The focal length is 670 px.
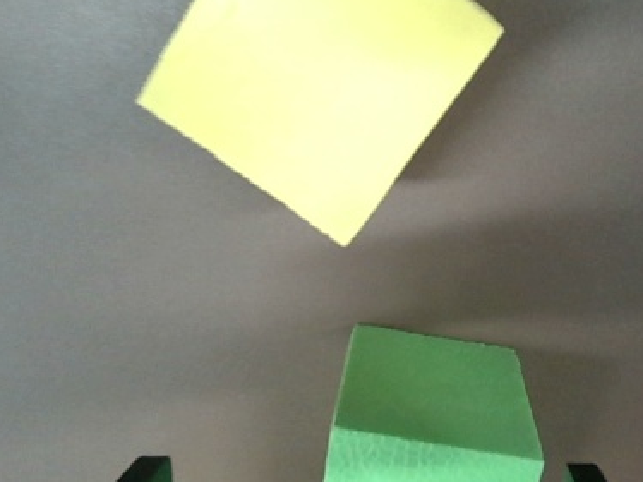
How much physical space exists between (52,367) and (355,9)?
0.641 ft

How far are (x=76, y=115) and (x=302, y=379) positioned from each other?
0.397ft

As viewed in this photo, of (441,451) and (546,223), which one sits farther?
(546,223)

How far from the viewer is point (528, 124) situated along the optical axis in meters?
0.204

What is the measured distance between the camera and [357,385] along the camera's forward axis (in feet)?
0.677

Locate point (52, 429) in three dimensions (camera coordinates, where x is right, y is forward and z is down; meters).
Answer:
(-0.107, 0.283, 0.076)

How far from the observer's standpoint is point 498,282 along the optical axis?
225 millimetres

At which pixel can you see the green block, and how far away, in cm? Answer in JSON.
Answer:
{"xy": [426, 467], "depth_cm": 18.5}

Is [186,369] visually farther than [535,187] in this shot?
Yes

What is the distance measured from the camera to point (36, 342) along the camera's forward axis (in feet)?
0.878

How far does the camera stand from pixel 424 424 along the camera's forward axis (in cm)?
19.0

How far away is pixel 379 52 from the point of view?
0.146 m

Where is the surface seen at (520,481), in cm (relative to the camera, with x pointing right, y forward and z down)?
(5.6, 18.1, 6.8)

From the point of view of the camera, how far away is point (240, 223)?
0.234m

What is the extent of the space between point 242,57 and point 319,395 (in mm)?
144

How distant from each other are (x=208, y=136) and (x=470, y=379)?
115mm

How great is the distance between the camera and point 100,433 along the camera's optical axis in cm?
28.0
